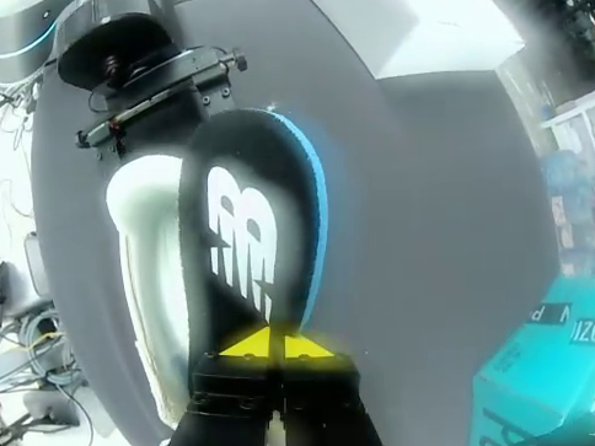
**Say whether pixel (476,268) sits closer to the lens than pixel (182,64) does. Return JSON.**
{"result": false}

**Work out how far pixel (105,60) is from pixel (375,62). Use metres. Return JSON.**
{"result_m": 0.245}

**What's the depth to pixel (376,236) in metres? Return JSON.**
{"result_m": 0.223}

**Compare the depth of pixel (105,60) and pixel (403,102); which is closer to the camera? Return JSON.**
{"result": "pixel (105,60)"}

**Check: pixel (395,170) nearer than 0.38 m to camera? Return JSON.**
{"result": true}

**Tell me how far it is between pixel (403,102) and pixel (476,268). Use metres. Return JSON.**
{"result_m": 0.201}

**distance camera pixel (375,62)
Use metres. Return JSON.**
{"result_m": 0.228}

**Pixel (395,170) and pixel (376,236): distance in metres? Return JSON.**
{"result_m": 0.068}

